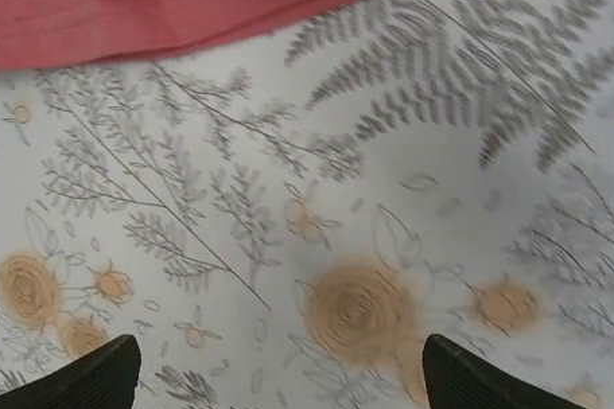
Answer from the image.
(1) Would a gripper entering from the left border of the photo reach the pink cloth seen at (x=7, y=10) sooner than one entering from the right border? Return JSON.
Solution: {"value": "yes"}
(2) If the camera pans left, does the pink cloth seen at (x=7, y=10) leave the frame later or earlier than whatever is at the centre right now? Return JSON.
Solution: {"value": "later"}
